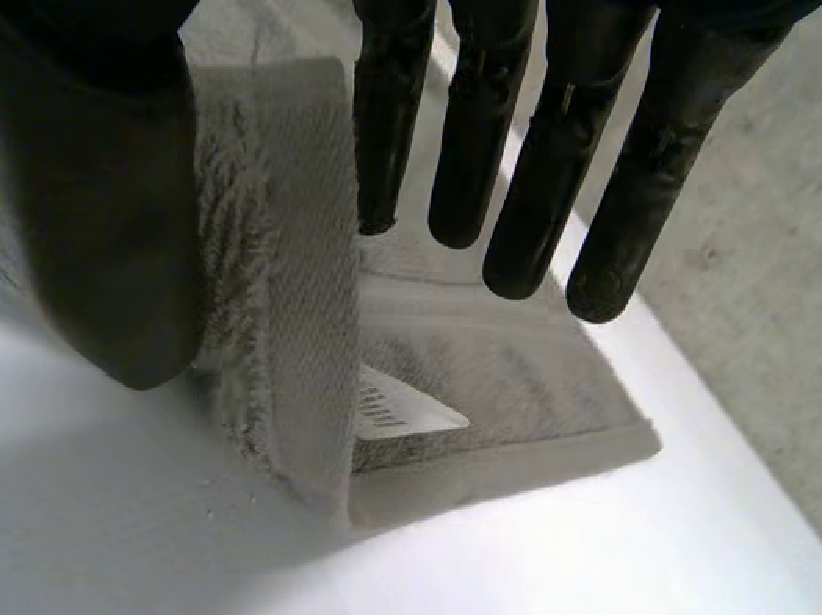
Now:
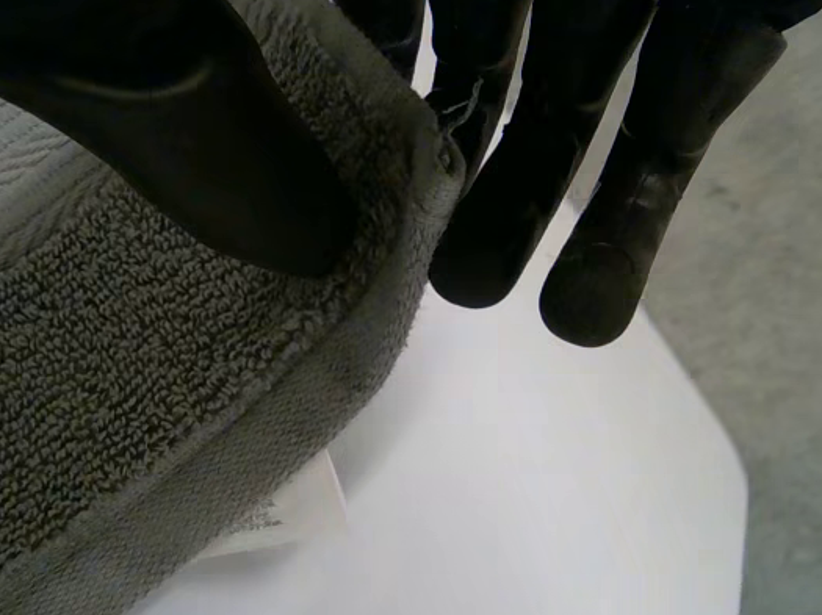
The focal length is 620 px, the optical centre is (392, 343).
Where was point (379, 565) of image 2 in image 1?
out of view
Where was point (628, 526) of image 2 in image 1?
out of view
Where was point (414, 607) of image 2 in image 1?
out of view
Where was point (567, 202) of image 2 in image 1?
[727, 416]
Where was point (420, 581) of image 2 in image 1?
out of view
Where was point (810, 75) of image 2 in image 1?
out of view
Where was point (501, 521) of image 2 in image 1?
out of view
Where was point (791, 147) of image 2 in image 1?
out of view
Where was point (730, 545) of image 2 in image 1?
out of view
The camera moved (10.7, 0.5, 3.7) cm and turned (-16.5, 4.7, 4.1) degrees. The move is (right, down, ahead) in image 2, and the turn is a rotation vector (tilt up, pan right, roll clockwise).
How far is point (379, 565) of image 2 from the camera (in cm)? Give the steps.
In image 1: out of view, so can't triangulate
Depth by eye ≈ 22.5 cm
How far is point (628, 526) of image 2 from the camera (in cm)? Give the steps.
In image 1: out of view, so can't triangulate
Depth by eye ≈ 36.6 cm
